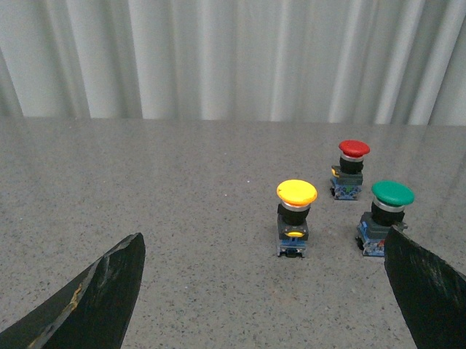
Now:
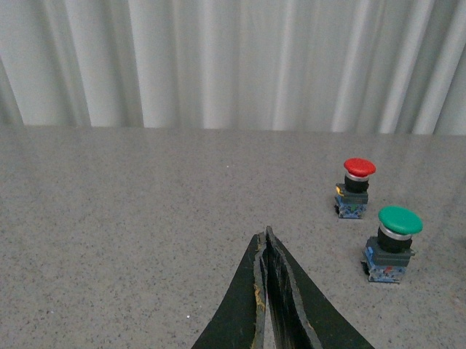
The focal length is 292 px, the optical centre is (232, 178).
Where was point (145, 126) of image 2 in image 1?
[144, 117]
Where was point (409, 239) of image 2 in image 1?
[401, 211]
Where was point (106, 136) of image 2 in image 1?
[105, 127]
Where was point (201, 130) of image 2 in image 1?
[199, 121]
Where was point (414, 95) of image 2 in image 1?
[409, 86]
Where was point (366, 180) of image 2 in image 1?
[361, 161]
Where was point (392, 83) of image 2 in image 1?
[387, 74]
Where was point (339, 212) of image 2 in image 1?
[335, 194]
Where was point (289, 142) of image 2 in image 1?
[286, 132]
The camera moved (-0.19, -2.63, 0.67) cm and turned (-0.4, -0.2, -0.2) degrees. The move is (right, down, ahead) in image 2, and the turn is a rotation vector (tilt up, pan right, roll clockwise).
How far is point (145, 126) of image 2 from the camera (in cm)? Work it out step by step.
Match in image 1: (144, 117)
Lens distortion: small
Corrected for the turn = (144, 117) rotated by (0.4, 0.2, 0.2) degrees = (145, 115)
Parallax in y = 115 - 126 = -11 px
Pixels from centre = 115 - 178 = -63 px
Depth = (focal length * move down - pixels from centre * move ahead) / parallax = (292 * (-2.63) - (-63) * 0.67) / (-11) = (-767.96 - (-42.21)) / (-11) = -725.75 / (-11) = 66.0 cm
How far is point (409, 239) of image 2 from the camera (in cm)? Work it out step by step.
Match in image 1: (401, 211)
Lens distortion: small
Corrected for the turn = (401, 211) rotated by (0.4, 0.2, 0.2) degrees = (402, 210)
Parallax in y = 210 - 239 = -29 px
Pixels from centre = 210 - 178 = 32 px
Depth = (focal length * move down - pixels from centre * move ahead) / parallax = (292 * (-2.63) - 32 * 0.67) / (-29) = (-767.96 - 21.44) / (-29) = -789.4 / (-29) = 27.2 cm
